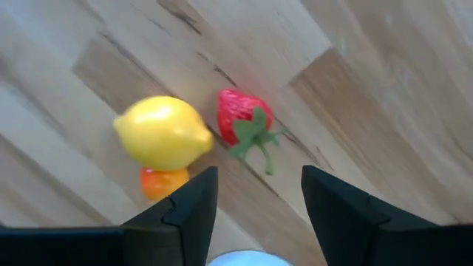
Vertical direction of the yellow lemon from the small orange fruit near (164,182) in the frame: up
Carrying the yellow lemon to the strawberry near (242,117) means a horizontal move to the right in the frame.
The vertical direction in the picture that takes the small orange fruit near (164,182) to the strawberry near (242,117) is up.
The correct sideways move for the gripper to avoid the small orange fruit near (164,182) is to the right.
